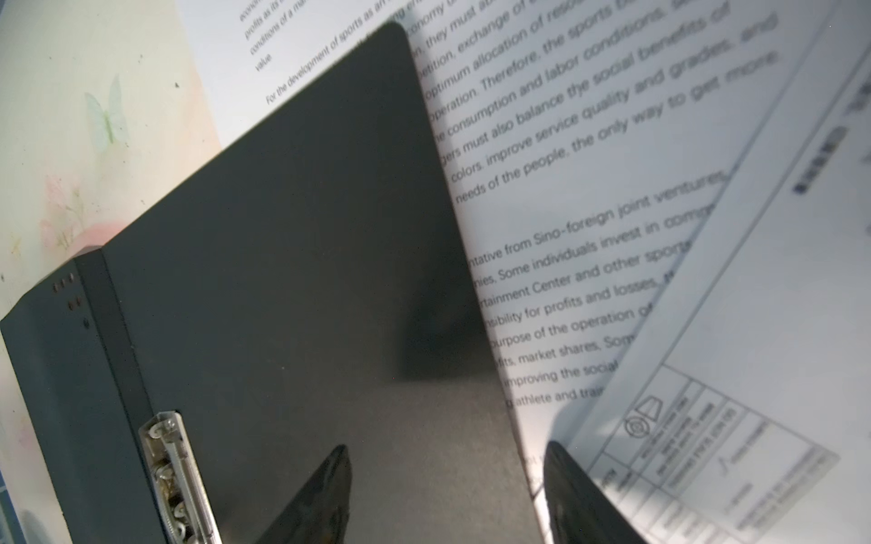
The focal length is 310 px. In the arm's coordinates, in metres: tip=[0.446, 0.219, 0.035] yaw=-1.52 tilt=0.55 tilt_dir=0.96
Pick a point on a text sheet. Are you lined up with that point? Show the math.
Text sheet: pixel (565, 141)
Going straight down, the gripper lands at: (456, 430)
Offset right in the image ≈ 0.031 m
Offset up in the image ≈ 0.088 m
Image right, in the arm's axes = (cos(yaw), sin(yaw)) = (cos(-1.52), sin(-1.52)) = (0.051, -0.999)
Image up, in the arm's axes = (-sin(yaw), cos(yaw)) = (0.999, 0.051)
Move = offset right * image right + offset up * image up = 0.031 * (0.051, -0.999) + 0.088 * (0.999, 0.051) = (0.089, -0.026) m
New position = tip + move = (0.446, 0.219) + (0.089, -0.026) = (0.535, 0.193) m
Distance to move = sqrt(0.089^2 + (-0.026)^2) = 0.093 m
Lined up (within 0.02 m)? 0.093 >= 0.02, so no
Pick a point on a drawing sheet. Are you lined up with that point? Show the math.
Drawing sheet: pixel (754, 376)
Going straight down, the gripper lands at: (456, 430)
Offset right in the image ≈ 0.077 m
Offset up in the image ≈ 0.031 m
Image right, in the arm's axes = (cos(yaw), sin(yaw)) = (cos(-1.52), sin(-1.52)) = (0.051, -0.999)
Image up, in the arm's axes = (-sin(yaw), cos(yaw)) = (0.999, 0.051)
Move = offset right * image right + offset up * image up = 0.077 * (0.051, -0.999) + 0.031 * (0.999, 0.051) = (0.035, -0.075) m
New position = tip + move = (0.446, 0.219) + (0.035, -0.075) = (0.481, 0.144) m
Distance to move = sqrt(0.035^2 + (-0.075)^2) = 0.083 m
Lined up (within 0.02 m)? 0.083 >= 0.02, so no
